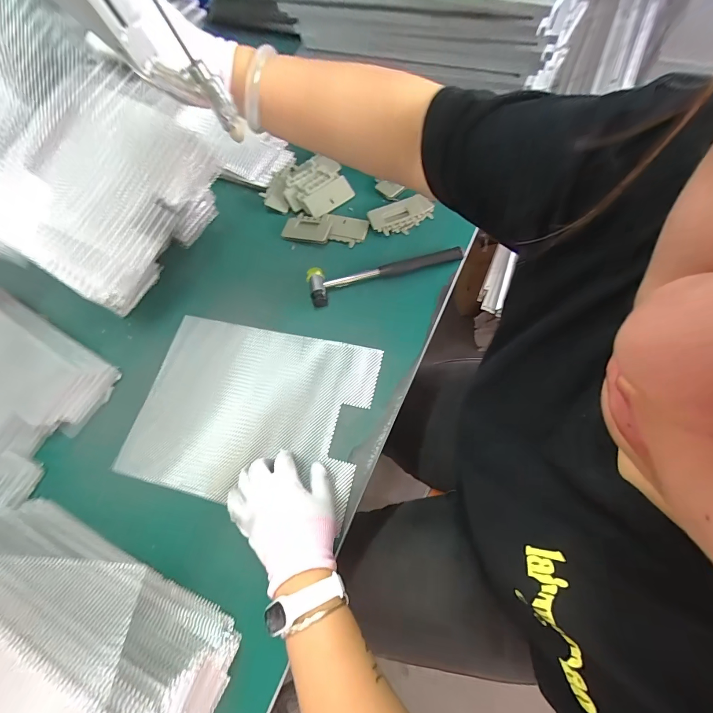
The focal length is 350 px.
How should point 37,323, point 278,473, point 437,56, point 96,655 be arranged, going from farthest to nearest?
point 37,323, point 437,56, point 278,473, point 96,655

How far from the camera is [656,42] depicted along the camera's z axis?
3.314ft

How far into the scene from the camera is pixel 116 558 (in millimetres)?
437

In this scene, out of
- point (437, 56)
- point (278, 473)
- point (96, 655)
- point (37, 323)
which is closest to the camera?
point (96, 655)

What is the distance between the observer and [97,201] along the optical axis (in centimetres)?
53.4

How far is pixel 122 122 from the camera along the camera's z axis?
492mm

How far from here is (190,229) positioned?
623 mm

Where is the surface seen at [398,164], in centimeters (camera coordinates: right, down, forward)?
(4.6, -21.0, 38.5)

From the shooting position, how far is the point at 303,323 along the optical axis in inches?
23.56

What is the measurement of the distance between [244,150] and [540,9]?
0.459 metres

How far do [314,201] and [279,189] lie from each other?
71 millimetres

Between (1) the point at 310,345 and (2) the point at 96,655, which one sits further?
(1) the point at 310,345

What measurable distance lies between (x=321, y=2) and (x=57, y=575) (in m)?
0.709

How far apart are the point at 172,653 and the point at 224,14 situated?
1.153 metres

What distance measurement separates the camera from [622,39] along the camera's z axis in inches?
36.14

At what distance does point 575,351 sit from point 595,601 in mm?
160

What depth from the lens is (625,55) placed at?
0.892 meters

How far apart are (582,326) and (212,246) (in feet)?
1.923

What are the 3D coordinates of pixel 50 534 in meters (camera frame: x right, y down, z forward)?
(-0.377, 0.219, 0.434)

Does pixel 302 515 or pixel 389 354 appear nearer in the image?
pixel 302 515

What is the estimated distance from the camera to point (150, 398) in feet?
1.697

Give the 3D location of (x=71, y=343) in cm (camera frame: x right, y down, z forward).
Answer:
(-43.3, -1.9, 53.5)

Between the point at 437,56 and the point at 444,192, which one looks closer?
the point at 444,192
